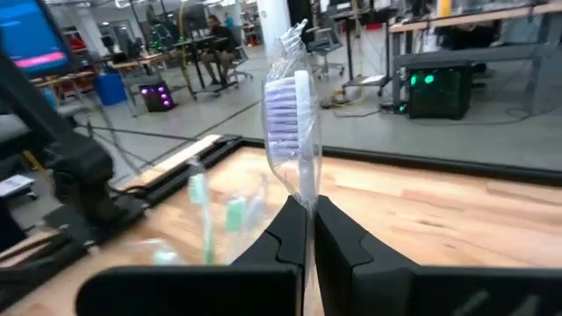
I need to know which of the wrapped toothbrush seen at (290,124) and the spot at (133,126) is farther from the camera.
1: the spot at (133,126)
2: the wrapped toothbrush seen at (290,124)
Answer:
1
The wrapped toothbrush seen at (290,124) to the spot at (52,247), how far?
1: 0.5 feet
2: 1.9 feet
3: 0.3 feet
4: 1.0 feet
Answer:
2
In this image, which is closer: the spot at (481,154) or the spot at (356,68)?
1: the spot at (356,68)
2: the spot at (481,154)
Answer:
2
How far is the spot at (84,78) from where the picture was taken?
1: 46.1 feet
2: 28.9 feet
3: 18.0 feet
4: 73.7 feet
Answer:
3
